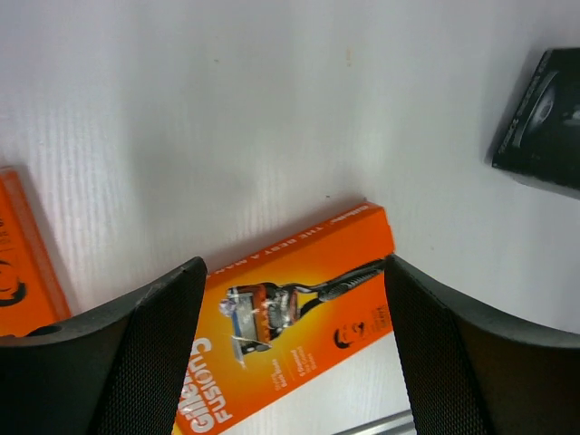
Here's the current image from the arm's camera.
- fingertip distance (the black box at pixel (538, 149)) (centimeters): 23.0
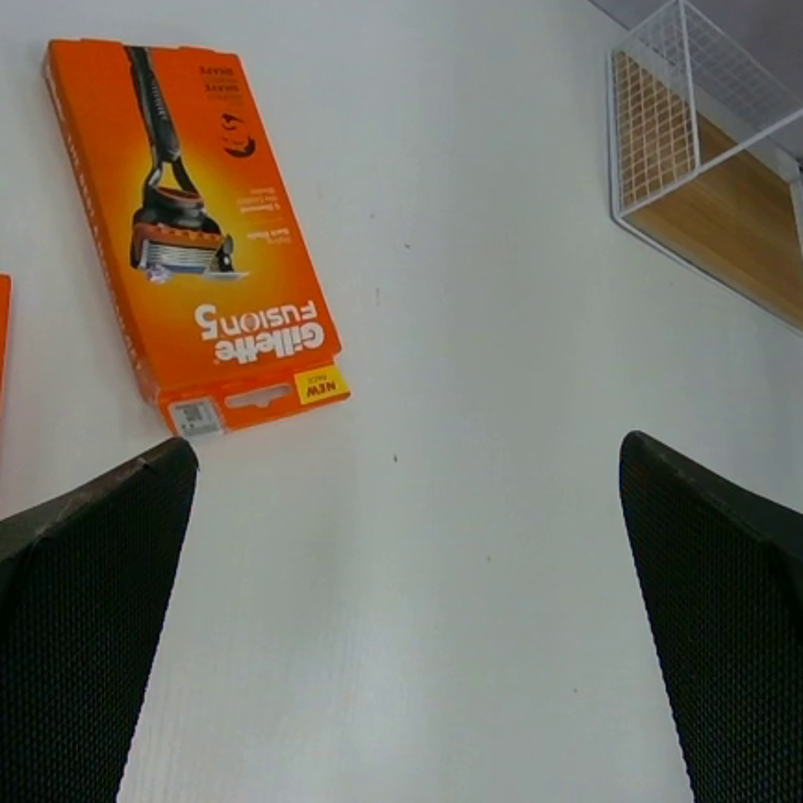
- fingertip distance (the orange pack at pixel (221, 310)) (centimeters): 21.8
